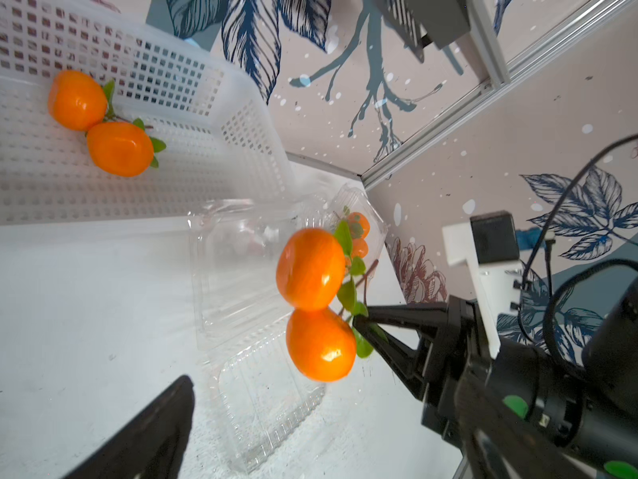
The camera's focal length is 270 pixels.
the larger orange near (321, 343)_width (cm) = 5.5
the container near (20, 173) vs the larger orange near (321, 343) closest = larger orange
